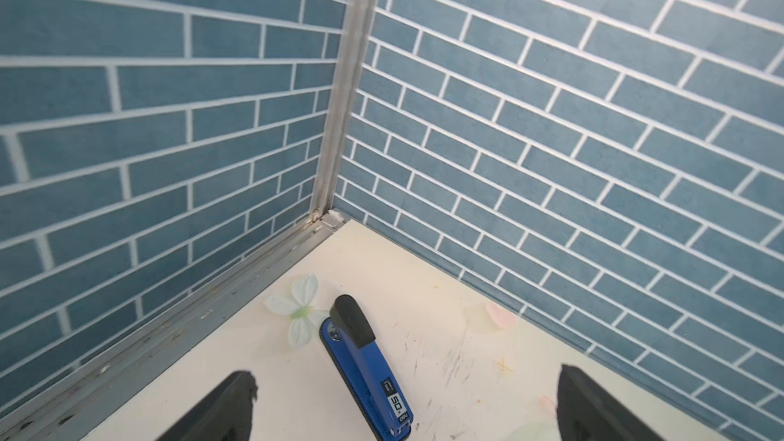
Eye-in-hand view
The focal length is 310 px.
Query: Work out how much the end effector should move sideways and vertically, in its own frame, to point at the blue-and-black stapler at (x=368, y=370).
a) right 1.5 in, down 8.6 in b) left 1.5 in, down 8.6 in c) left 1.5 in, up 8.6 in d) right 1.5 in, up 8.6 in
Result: b)
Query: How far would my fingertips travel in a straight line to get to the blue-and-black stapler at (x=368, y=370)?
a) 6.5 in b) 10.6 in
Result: b)
